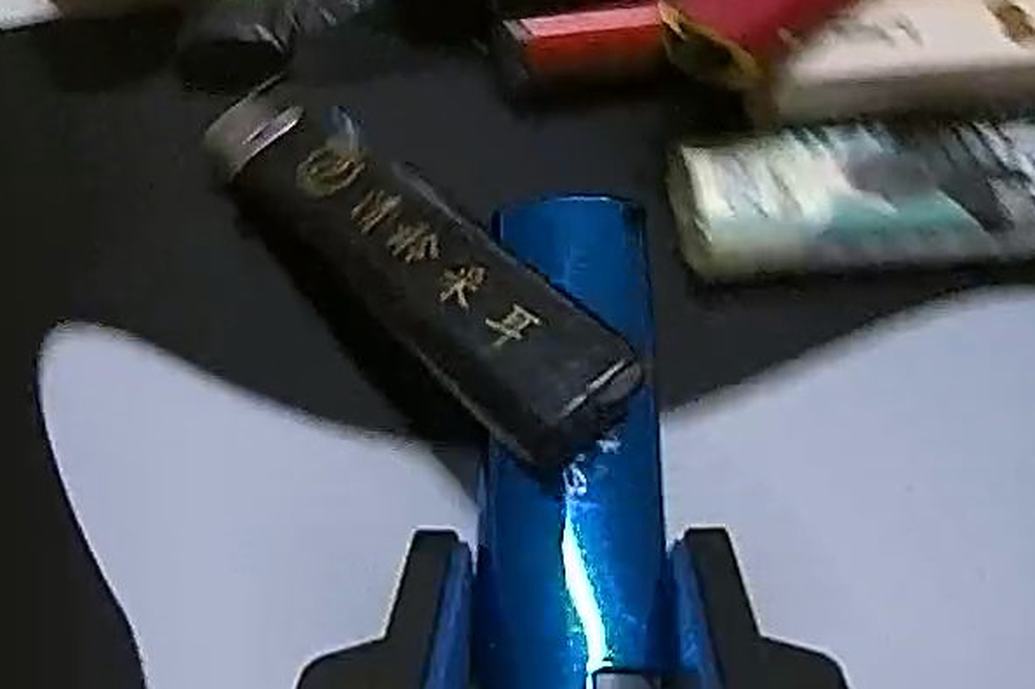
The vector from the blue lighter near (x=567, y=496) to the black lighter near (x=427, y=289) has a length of 3cm.
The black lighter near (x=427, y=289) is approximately 2cm in width.
